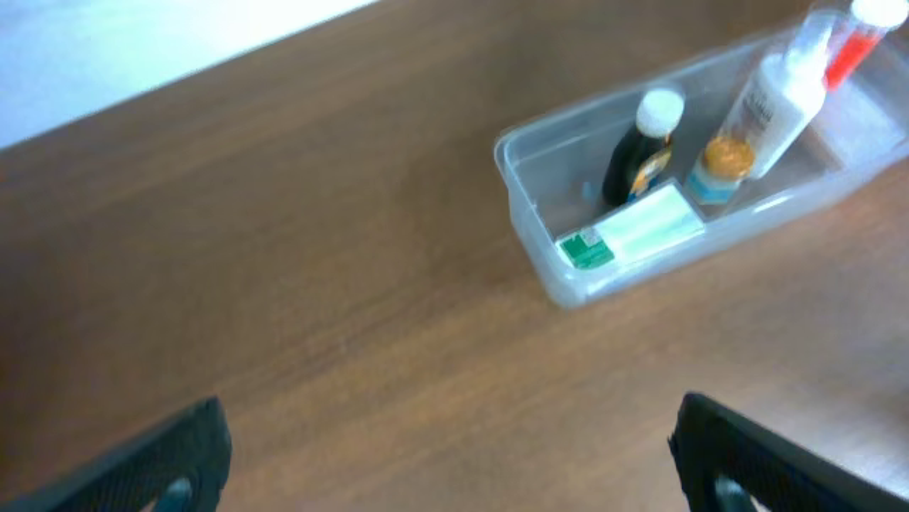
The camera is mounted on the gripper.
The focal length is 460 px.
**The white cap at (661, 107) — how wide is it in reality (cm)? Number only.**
3.0

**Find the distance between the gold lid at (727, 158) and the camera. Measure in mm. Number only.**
382

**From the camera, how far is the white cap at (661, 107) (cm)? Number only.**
33.6

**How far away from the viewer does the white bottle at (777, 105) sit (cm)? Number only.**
35.5

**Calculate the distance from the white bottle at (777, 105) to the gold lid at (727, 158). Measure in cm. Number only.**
5.0

